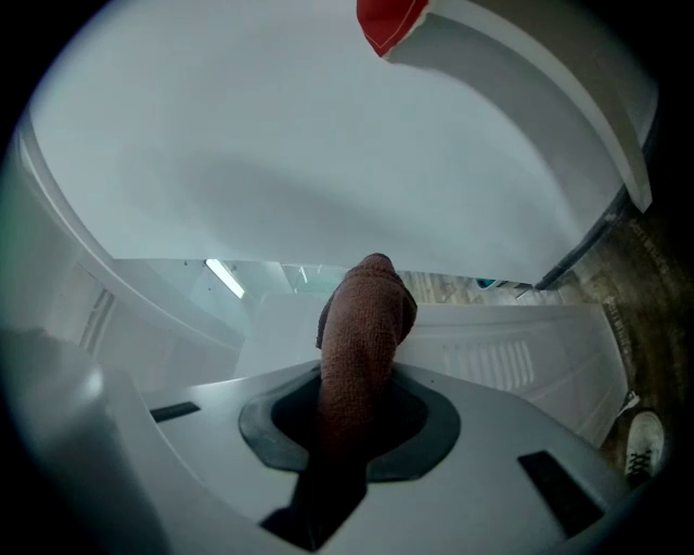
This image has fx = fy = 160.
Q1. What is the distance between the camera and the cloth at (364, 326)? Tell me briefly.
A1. Depth: 79 millimeters.

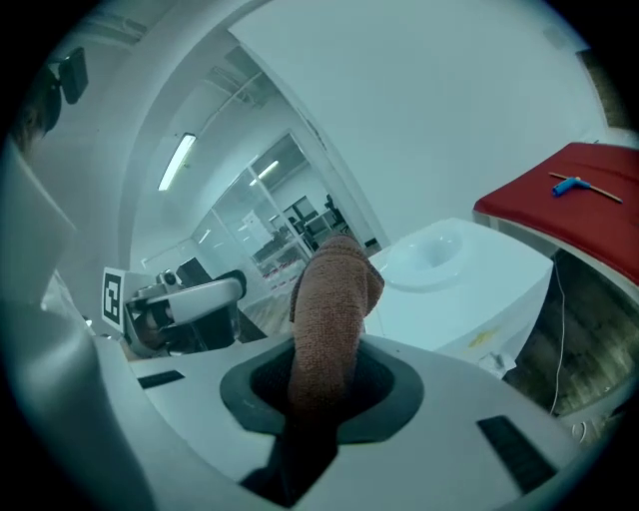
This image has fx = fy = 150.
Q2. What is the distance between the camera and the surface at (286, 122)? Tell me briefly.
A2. Depth: 1847 millimeters.

